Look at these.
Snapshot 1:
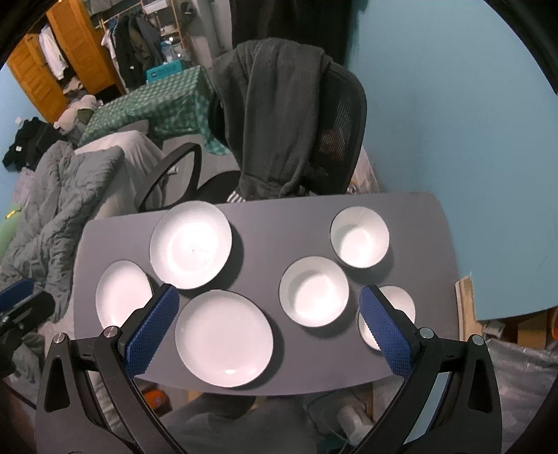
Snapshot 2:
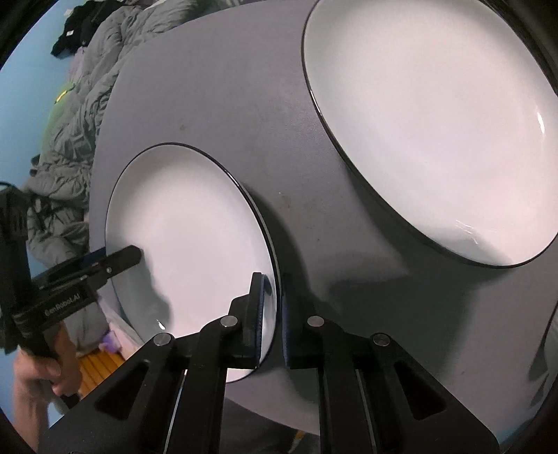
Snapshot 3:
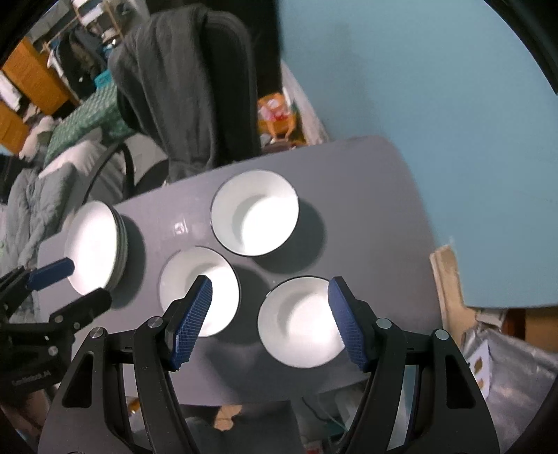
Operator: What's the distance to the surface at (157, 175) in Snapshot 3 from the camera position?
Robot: The camera is 585 mm from the surface at (157, 175) in Snapshot 3.
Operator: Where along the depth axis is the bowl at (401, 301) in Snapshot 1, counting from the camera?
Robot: I'd say 268 mm.
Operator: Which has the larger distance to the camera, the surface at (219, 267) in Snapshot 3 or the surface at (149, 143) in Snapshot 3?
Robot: The surface at (149, 143) in Snapshot 3 is more distant.
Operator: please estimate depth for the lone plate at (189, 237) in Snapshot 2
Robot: Roughly 155 mm.
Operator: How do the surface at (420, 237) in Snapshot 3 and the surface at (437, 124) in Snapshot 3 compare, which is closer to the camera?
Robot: The surface at (437, 124) in Snapshot 3 is nearer.
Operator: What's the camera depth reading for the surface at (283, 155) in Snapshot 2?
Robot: I'd estimate 126 mm.
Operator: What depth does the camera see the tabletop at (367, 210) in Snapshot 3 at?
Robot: Roughly 290 mm.
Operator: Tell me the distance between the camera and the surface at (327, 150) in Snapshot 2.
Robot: About 116 mm from the camera.
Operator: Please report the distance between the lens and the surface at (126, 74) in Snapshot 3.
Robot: Its depth is about 297 mm.
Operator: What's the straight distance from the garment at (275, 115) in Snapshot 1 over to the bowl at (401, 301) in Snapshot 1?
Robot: Just about 406 mm.
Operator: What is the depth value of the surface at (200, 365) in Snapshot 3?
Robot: Roughly 256 mm.
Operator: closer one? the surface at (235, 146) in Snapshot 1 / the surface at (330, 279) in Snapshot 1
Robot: It looks like the surface at (330, 279) in Snapshot 1 is nearer.
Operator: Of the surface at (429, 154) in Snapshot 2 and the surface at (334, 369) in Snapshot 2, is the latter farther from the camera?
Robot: no
